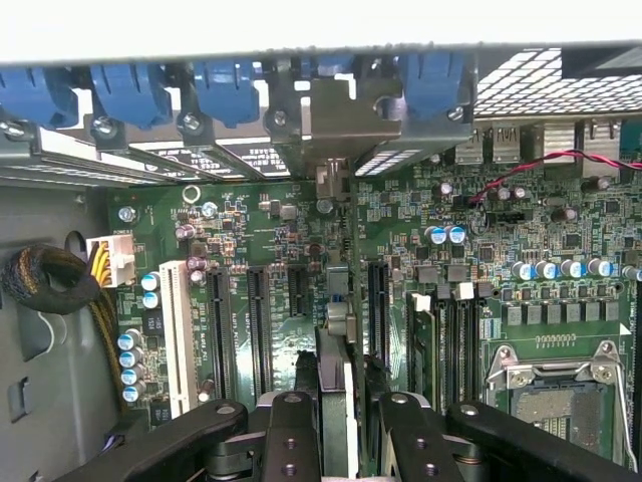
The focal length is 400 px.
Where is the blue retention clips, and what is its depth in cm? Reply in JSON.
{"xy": [226, 90], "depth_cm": 7.8}
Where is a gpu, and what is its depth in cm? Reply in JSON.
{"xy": [336, 351], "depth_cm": 14.3}
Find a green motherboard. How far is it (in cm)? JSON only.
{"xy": [562, 231], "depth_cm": 20.5}
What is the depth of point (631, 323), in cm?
21.0
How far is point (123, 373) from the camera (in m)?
0.199
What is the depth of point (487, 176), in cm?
20.0
